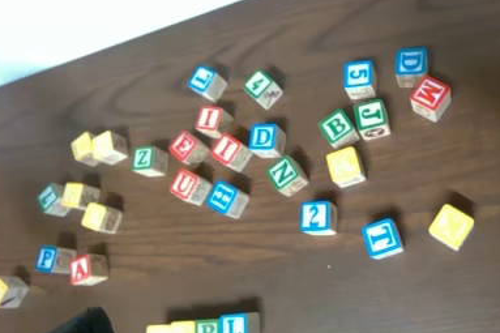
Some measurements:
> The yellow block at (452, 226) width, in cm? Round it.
3 centimetres
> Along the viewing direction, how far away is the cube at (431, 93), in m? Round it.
0.42 metres
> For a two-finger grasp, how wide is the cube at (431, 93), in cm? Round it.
4 centimetres
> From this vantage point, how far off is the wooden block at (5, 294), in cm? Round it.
54 centimetres
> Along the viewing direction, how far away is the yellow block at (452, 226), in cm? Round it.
38 centimetres
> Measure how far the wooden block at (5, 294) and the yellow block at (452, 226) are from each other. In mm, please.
551 millimetres
